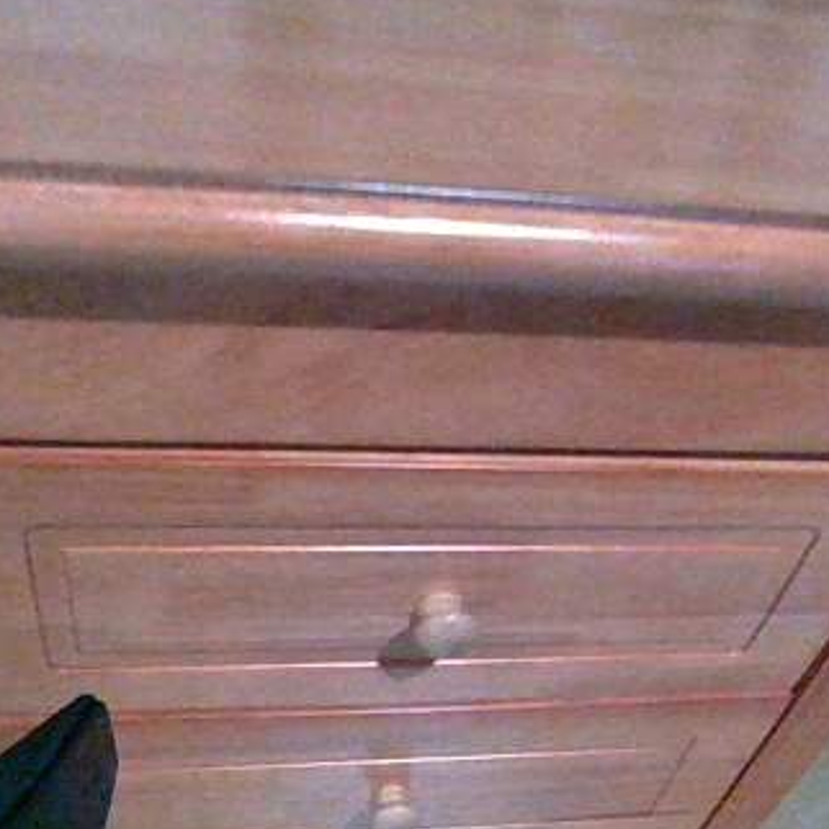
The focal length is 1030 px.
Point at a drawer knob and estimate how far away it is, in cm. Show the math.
Location: (444, 629)
Edge pixels: (428, 599), (455, 654)
Size in pixels = √((455 − 428)² + (654 − 599)²) = 61 px
Real size ≈ 2.3 cm
Depth = focal length × real size / size in pixels = 1030 × 2.3 / 61 = 38.8 cm
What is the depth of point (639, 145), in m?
0.307
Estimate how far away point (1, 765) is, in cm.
8.7
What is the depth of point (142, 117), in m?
0.272
